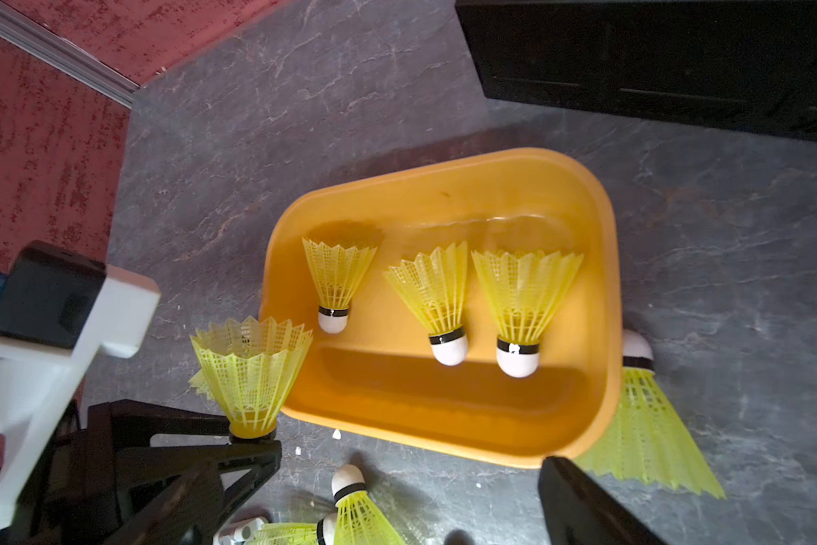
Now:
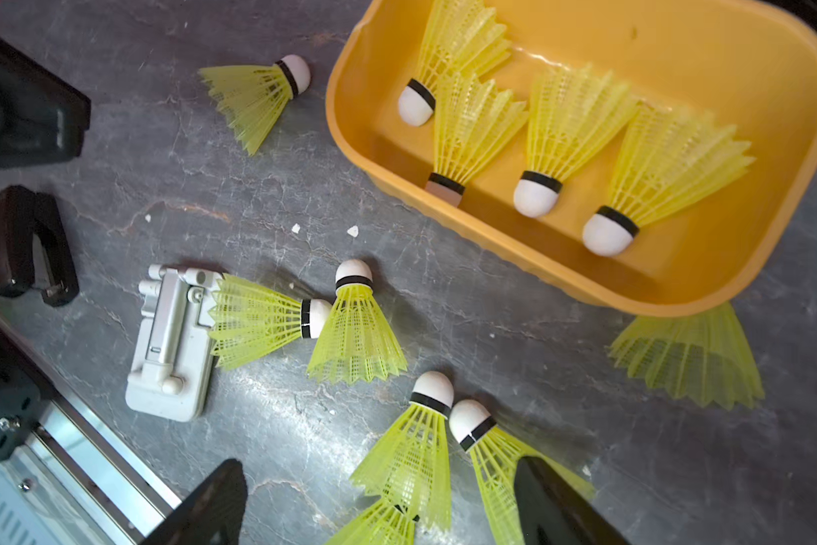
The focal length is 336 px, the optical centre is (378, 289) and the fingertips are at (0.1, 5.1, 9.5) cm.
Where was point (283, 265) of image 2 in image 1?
[300, 487]
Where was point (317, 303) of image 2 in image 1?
[328, 523]
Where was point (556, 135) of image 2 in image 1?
[425, 307]
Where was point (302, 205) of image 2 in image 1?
[295, 428]
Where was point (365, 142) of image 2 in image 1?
[312, 362]
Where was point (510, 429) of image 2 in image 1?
out of view
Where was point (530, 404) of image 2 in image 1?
out of view
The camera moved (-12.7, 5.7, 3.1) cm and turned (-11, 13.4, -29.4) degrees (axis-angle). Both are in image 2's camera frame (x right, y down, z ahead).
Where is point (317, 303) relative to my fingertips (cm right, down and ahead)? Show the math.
Same point in image 1: (328, 523)
Lens distortion: small
With the camera's turn undone = (328, 523) rotated by (11, -13.4, 29.4) degrees = (160, 385)
Shift in x = 160 - 317 = -157 px
Pixels from centre = 160 - 378 = -218 px
Depth = (focal length * move right - pixels from centre * move ahead) / shift = (336 * (-12.7) - (-218) * 3.1) / (-157) = (-4267.2 - (-675.8)) / (-157) = -3591.4 / (-157) = 22.9 cm
Right of the camera = (x - centre x) * depth / focal length = (317 - 378) * 22.9 / 336 = -4.2 cm
Down from the camera = (y - centre y) * depth / focal length = (303 - 289) * 22.9 / 336 = 1.0 cm
Offset = (right, down, depth) - fingertips = (-4.2, 1.0, 22.9) - (0.1, 5.1, 9.5) = (-4.3, -4.1, 13.4) cm
Between the fingers? no
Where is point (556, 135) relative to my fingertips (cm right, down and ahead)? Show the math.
Same point in image 1: (425, 307)
Lens distortion: small
With the camera's turn undone = (425, 307) rotated by (11, -13.4, 29.4) degrees = (351, 246)
Shift in x = 351 - 556 = -205 px
Pixels from centre = 351 - 378 = -27 px
Depth = (focal length * move right - pixels from centre * move ahead) / shift = (336 * (-12.7) - (-27) * 3.1) / (-205) = (-4267.2 - (-83.7)) / (-205) = -4183.5 / (-205) = 20.4 cm
Right of the camera: about 10.8 cm
Down from the camera: about -8.7 cm
Offset = (right, down, depth) - fingertips = (10.8, -8.7, 20.4) - (0.1, 5.1, 9.5) = (10.7, -13.8, 10.9) cm
Between the fingers? no
